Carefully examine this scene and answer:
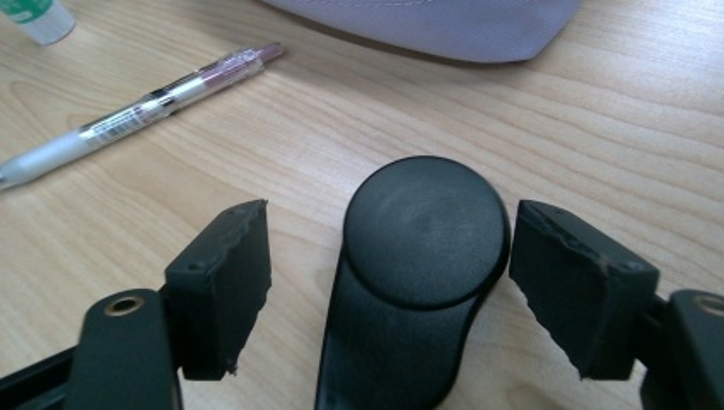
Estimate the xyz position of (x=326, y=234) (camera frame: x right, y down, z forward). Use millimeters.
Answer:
(-12, 11, 131)

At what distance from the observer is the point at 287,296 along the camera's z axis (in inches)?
4.89

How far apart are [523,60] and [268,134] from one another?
10.8 centimetres

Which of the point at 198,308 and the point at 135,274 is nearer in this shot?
the point at 198,308

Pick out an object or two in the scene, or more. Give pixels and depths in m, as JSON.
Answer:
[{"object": "open pencil case", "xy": [427, 21], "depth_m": 0.127}, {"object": "pen", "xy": [145, 106], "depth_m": 0.164}, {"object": "table", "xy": [598, 120], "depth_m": 0.131}]

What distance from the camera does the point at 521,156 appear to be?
0.13 metres

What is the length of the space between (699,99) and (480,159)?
7.7 centimetres

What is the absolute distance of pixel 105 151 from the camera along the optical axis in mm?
170

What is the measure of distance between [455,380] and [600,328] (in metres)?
0.04

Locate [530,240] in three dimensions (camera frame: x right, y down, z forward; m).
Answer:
(0.039, 0.008, 0.086)

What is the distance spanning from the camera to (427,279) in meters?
0.10

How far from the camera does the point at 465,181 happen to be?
11.6 cm

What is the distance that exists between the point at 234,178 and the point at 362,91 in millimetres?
64

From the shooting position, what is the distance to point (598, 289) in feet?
0.21

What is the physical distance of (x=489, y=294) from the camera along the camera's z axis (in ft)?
0.36

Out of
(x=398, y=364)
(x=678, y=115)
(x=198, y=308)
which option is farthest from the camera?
(x=678, y=115)

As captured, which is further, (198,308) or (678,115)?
(678,115)

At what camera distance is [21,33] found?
229mm
